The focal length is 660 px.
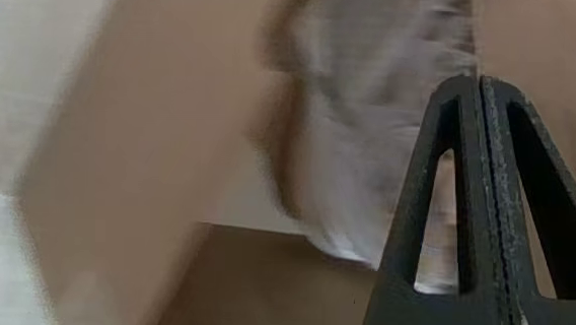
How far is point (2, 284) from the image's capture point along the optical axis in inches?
15.11

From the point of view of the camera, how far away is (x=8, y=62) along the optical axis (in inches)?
12.57

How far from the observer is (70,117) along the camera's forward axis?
327 mm

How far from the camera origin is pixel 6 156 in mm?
345

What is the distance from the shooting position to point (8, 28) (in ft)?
1.02

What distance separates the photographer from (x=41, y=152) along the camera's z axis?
0.34 metres

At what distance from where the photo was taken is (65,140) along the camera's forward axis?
1.071 ft

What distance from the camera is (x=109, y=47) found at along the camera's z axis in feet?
1.02
